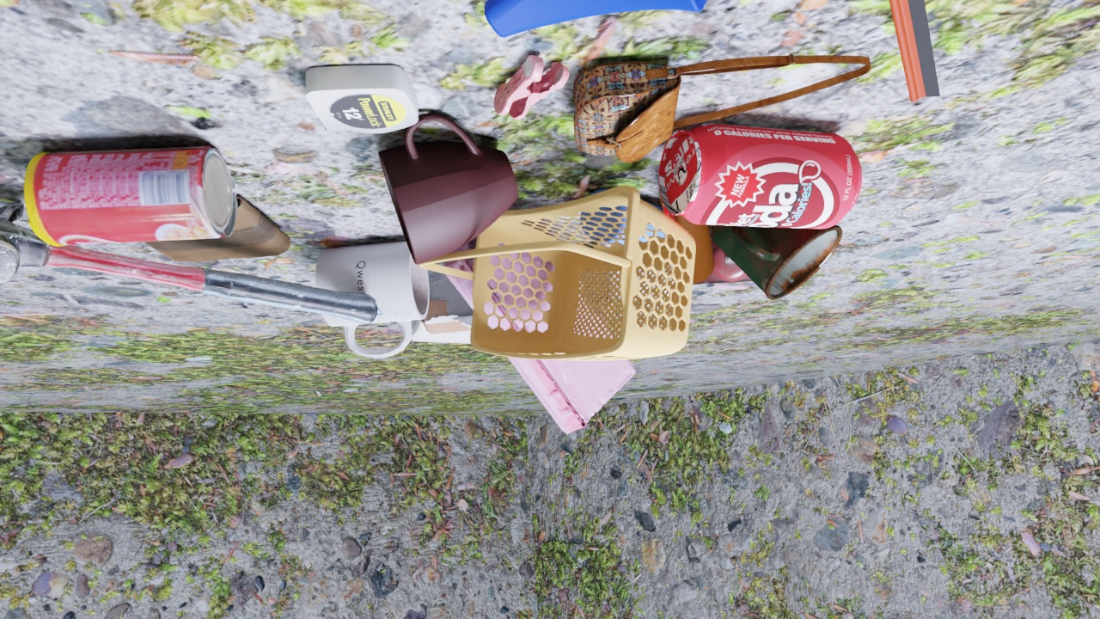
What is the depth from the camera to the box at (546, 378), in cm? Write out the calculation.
Edge pixels: (447, 277), (635, 373)
Real span across the line of sight ≈ 21.2 cm
Apparent span = √((635 - 447)² + (373 - 277)²) = 211 px
Focal length ≈ 790 px
Distance = focal length × real span / apparent span = 790 × 21.2 / 211 = 79.4 cm
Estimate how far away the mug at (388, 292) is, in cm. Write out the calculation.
Edge pixels: (372, 244), (372, 358)
Real span across the line of sight ≈ 12.1 cm
Apparent span = 358 - 244 = 114 px
Distance = focal length × real span / apparent span = 790 × 12.1 / 114 = 83.9 cm
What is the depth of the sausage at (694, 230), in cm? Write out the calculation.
Edge pixels: (663, 201), (697, 283)
Real span across the line of sight ≈ 8.1 cm
Apparent span = √((697 - 663)² + (283 - 201)²) = 89 px
Distance = focal length × real span / apparent span = 790 × 8.1 / 89 = 71.9 cm
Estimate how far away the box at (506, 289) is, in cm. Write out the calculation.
Edge pixels: (435, 262), (555, 262)
Real span across the line of sight ≈ 13.9 cm
Apparent span = 555 - 435 = 120 px
Distance = focal length × real span / apparent span = 790 × 13.9 / 120 = 91.5 cm
